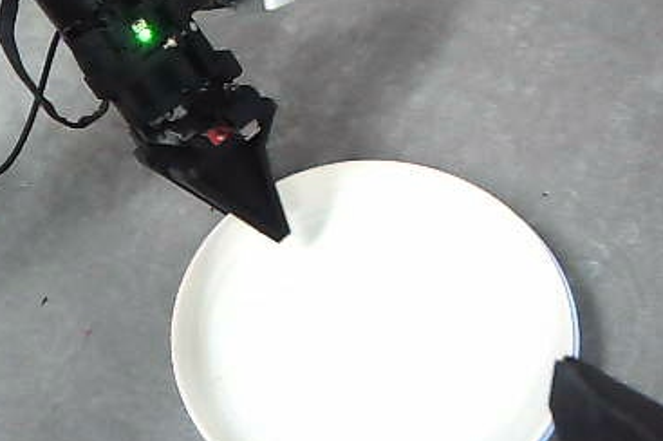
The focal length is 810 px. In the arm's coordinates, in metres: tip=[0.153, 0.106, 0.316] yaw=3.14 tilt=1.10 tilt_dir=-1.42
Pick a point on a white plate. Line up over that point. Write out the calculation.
White plate: pixel (364, 362)
Where the gripper would land: below the picture
Gap right in the picture ~ -0.022 m
Gap up in the picture ~ 0.154 m
Picture right, in the arm's axes = (cos(yaw), sin(yaw)) = (cos(3.14), sin(3.14)) = (-1.000, 0.002)
Picture up, in the arm's axes = (-sin(yaw), cos(yaw)) = (-0.002, -1.000)
Move = gap right * picture right + gap up * picture up = -0.022 * (-1.000, 0.002) + 0.154 * (-0.002, -1.000) = (0.022, -0.154) m
Goal = tip + move = (0.153, 0.106) + (0.022, -0.154) = (0.175, -0.048) m
Distance to move = sqrt(0.022**2 + (-0.154)**2) = 0.156 m
Lined up to begin with (within 0.02 m)? 0.156 >= 0.02, so no
